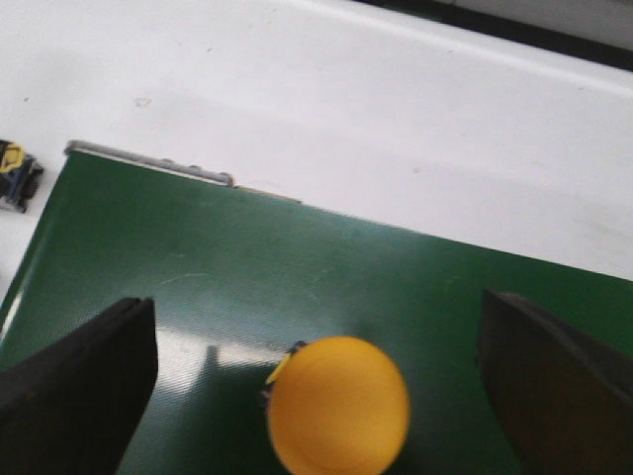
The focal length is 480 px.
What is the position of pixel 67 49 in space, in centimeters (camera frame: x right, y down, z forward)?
(-16.0, -10.6, 31.4)

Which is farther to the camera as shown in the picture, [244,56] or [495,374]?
[244,56]

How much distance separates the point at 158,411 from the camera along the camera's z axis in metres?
0.193

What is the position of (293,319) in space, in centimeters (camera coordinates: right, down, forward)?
(-1.0, 4.4, 20.8)

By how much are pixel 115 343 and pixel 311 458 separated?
0.203 feet

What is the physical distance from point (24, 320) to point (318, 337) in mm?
120

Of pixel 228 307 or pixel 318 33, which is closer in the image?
pixel 228 307

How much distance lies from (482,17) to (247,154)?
0.646ft

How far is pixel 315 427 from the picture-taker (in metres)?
0.122

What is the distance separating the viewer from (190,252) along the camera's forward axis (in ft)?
0.697

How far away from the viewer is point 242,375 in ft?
0.654

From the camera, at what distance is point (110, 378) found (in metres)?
0.082

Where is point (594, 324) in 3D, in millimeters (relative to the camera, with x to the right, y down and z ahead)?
(123, 48, 217)

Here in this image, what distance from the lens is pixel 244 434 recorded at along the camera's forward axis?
192mm

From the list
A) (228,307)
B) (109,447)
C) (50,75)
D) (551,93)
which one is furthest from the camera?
(551,93)

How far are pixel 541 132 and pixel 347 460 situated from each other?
0.906ft

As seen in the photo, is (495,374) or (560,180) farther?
(560,180)

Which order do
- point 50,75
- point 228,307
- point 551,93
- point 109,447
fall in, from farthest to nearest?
point 551,93
point 50,75
point 228,307
point 109,447

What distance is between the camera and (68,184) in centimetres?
21.7

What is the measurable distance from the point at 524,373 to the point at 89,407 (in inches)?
2.88

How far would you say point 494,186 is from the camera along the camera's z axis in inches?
12.14

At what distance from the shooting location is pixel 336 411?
0.124 m

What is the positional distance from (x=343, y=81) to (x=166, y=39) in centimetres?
12.1
